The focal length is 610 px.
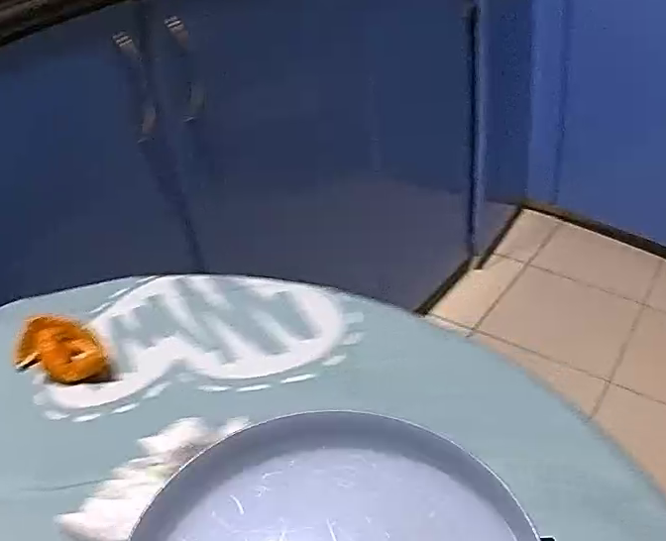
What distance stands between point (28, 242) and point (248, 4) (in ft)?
1.19

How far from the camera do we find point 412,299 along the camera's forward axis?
121.6cm

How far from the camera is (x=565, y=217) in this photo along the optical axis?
1.59 m

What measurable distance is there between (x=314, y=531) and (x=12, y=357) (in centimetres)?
28.2

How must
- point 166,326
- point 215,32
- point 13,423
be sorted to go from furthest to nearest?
point 215,32, point 166,326, point 13,423

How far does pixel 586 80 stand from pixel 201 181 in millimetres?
1075

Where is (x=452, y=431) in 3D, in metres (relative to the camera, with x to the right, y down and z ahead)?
(0.050, 0.066, 0.244)

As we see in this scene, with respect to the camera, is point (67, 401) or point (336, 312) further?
point (336, 312)

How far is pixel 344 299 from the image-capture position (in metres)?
0.33

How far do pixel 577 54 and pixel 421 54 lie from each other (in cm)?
57.6

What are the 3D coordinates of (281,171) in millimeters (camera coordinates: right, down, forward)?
(-66, -130, 790)

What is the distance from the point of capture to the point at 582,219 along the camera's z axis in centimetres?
154.4

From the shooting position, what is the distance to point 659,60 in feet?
3.93

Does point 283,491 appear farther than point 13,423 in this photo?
No

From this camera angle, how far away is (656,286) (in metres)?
1.32

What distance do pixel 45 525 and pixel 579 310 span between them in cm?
124.4

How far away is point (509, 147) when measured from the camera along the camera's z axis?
1.42 meters

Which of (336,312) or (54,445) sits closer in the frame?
(54,445)

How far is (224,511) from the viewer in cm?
9.7

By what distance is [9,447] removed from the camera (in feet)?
0.83

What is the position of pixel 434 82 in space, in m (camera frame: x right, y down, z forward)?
(0.178, -0.343, 1.053)

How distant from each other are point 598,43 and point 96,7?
1175 millimetres

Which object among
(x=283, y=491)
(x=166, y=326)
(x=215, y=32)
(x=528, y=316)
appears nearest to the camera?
(x=283, y=491)
